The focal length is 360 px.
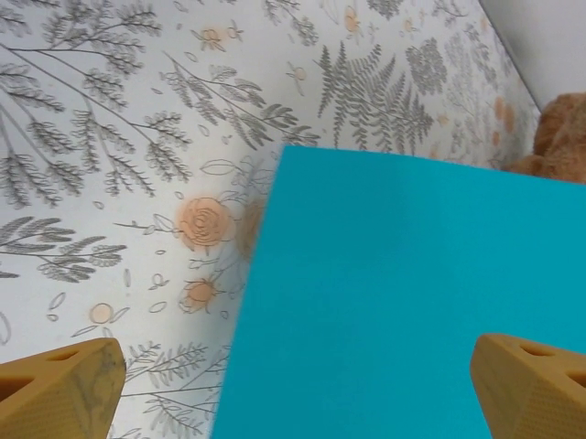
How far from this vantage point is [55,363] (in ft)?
0.25

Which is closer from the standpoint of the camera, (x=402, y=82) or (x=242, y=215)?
(x=242, y=215)

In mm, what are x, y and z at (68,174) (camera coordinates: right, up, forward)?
(-93, 19, 150)

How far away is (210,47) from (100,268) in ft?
0.41

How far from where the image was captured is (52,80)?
0.14 m

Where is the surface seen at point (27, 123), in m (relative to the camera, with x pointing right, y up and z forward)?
(-0.103, 0.038, 0.140)

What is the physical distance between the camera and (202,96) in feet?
0.62

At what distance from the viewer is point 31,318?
0.475 feet

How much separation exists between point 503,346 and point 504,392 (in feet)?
0.04

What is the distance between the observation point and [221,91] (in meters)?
0.20

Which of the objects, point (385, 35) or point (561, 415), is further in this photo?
point (385, 35)

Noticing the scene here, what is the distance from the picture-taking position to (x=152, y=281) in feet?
0.58

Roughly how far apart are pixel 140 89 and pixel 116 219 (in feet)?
0.20

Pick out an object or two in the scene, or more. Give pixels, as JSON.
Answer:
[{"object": "paper", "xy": [411, 293]}]

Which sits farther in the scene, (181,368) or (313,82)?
(313,82)

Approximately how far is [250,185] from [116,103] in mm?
81

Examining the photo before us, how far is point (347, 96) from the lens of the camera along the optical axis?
0.863 ft

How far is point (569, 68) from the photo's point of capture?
21.23 inches
